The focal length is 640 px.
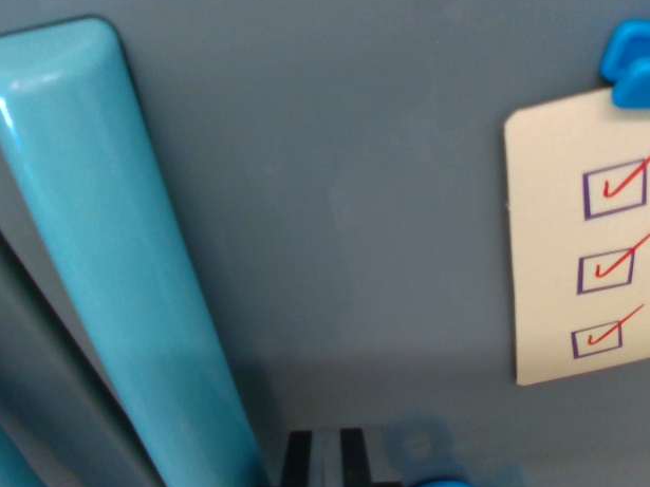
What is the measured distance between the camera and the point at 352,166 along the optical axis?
123 mm

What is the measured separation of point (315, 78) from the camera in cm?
11.2

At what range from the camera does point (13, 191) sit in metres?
0.117

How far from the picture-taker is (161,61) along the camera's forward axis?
107mm

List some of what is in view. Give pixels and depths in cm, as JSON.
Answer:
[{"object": "blue clip", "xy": [632, 60], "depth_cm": 11.5}, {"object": "flat grey-blue fridge door", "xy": [352, 235], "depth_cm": 13.4}]

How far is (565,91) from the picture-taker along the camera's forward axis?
118 mm

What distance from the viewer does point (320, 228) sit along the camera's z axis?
132 millimetres

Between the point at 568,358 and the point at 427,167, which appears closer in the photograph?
the point at 427,167

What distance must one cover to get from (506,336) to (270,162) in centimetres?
7.6

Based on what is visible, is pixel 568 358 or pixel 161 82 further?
pixel 568 358

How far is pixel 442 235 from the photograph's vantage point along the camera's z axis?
0.136 meters

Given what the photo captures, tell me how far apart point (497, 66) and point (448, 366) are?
0.079 metres

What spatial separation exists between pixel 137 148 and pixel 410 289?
0.223ft

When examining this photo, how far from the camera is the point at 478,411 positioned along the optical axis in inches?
6.93

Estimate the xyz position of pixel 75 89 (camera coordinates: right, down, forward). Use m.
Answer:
(-0.037, -0.023, 0.097)

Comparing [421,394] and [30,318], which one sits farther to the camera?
[421,394]

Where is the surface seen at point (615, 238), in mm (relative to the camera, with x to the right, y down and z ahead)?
(62, -1, 140)

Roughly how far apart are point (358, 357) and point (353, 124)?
0.208ft
